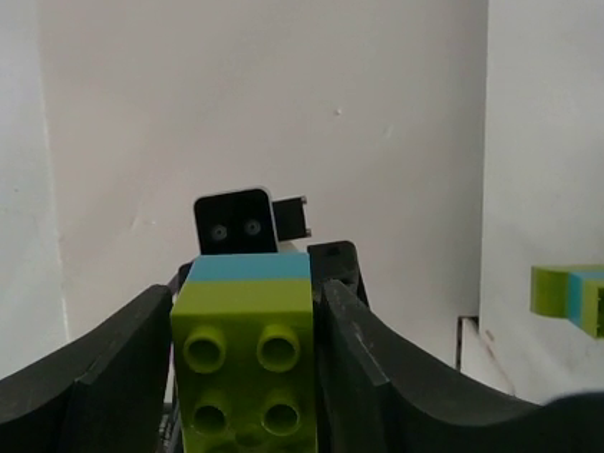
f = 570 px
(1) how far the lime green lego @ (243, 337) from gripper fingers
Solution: Close to 24 mm.
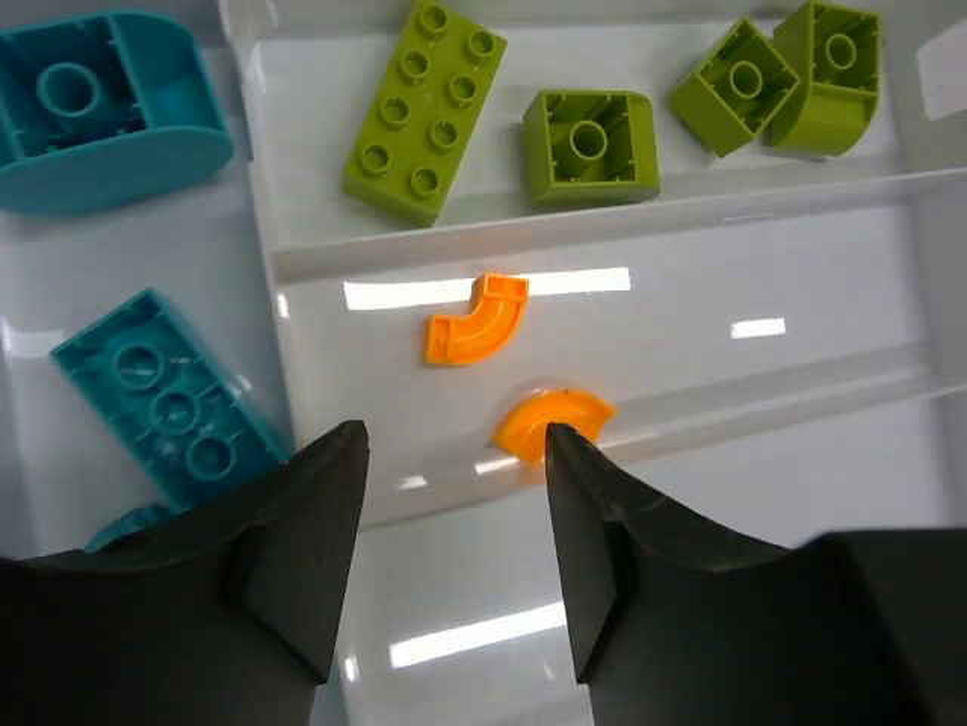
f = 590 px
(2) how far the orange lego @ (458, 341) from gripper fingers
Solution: Close to 55 mm.
